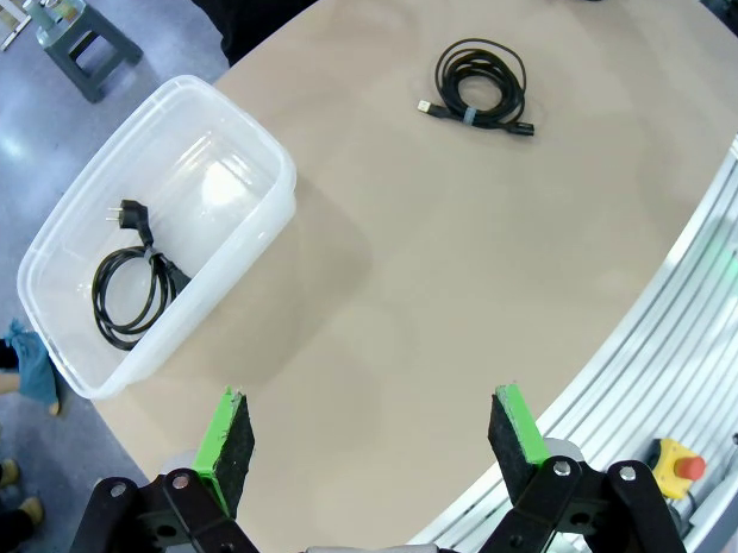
Could you estimate how far the two-pin plug at (151, 258) is from the camera? Along the camera's viewing axis, the two-pin plug at (151, 258) is 0.455m out.
closer to camera: the point at (48, 445) or the point at (461, 339)? Weighing the point at (48, 445) against the point at (461, 339) for camera distance, the nearer is the point at (461, 339).
How far is the two-pin plug at (151, 258) located from the point at (430, 467)? The actual distance between the two-pin plug at (151, 258) and the point at (430, 467) is close to 0.392m.
Next: depth of the point at (43, 146) minus depth of the point at (106, 464). The point at (43, 146) is farther from the camera than the point at (106, 464) by 0.258m.
How far away from the viewer does the point at (456, 199) sit? From the viewpoint of this photo, the point at (456, 199) is 0.485m away.
What distance is the point at (430, 467) from the camera at? The distance from the camera to the point at (430, 467) is 0.438m.
Depth to the point at (102, 211), please. In this image, the depth of the point at (102, 211) is roughly 0.454m.
